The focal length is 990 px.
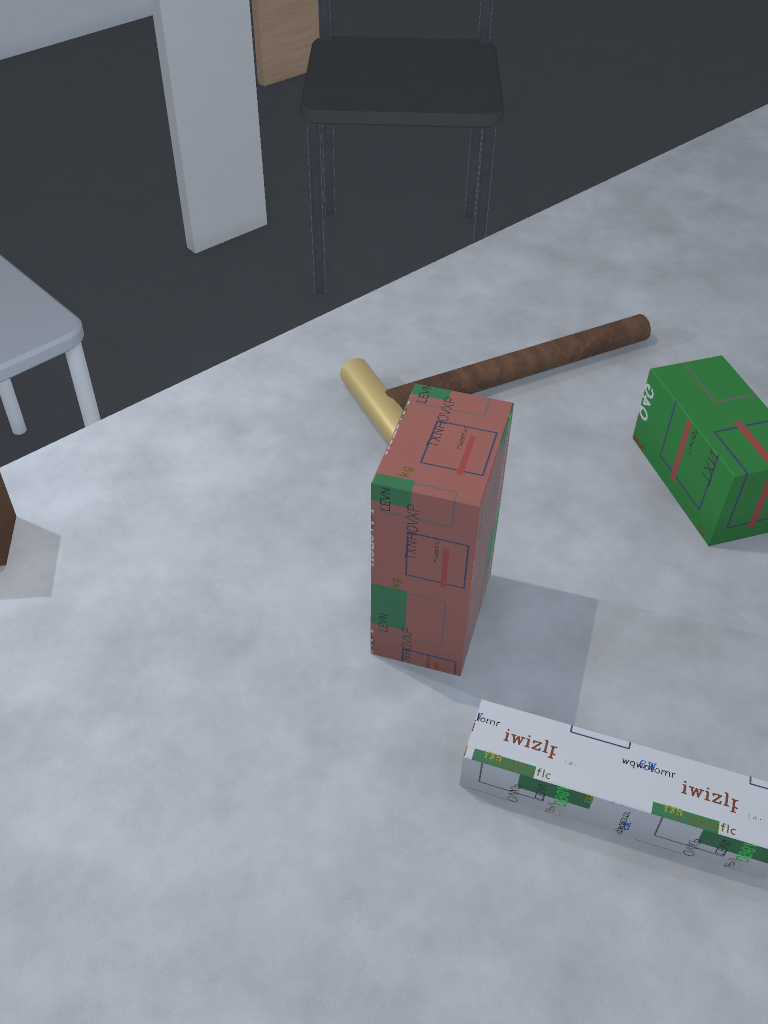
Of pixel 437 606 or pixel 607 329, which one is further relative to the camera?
pixel 607 329

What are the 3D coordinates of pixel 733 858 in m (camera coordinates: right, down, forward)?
(0.201, 0.199, 0.572)

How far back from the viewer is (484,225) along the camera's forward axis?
2297 mm

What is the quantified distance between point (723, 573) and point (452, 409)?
270 mm

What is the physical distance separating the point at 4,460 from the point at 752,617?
1.676 meters

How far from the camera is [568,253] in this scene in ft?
3.429

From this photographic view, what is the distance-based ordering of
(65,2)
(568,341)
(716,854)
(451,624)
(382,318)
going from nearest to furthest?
(716,854) → (451,624) → (568,341) → (382,318) → (65,2)

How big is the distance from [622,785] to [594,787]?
1.7 cm

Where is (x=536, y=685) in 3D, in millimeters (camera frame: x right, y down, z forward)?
(103, 117, 669)

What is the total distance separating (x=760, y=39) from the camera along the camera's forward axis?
3605mm

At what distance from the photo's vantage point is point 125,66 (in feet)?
11.070

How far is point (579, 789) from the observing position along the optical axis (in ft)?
1.893

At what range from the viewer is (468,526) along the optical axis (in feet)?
1.863

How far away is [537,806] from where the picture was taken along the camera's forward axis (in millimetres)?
603

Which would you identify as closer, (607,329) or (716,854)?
(716,854)

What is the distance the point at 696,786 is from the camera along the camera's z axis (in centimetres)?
57.9

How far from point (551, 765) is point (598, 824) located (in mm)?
48
